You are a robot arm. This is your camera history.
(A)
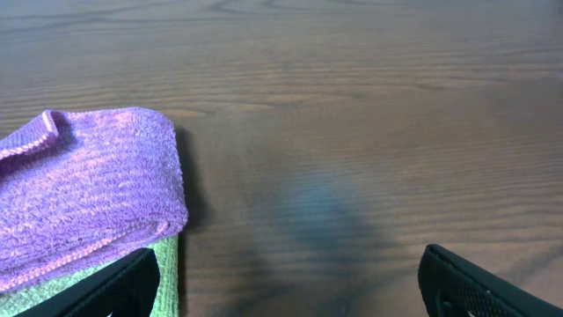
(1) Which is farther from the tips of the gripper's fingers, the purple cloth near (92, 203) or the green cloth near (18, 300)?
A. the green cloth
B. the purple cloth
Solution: A
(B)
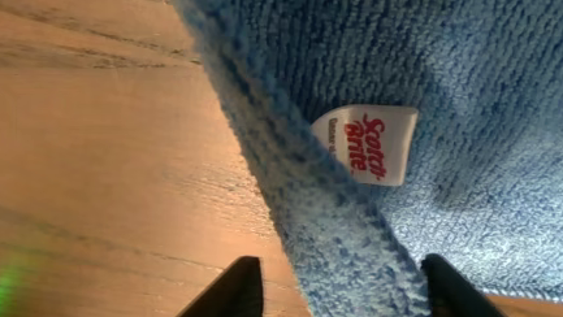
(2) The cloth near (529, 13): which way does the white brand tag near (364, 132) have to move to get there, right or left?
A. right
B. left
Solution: A
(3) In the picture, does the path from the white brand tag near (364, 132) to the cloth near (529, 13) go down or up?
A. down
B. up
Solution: B
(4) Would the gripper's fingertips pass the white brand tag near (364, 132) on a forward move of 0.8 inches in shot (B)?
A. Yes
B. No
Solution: A
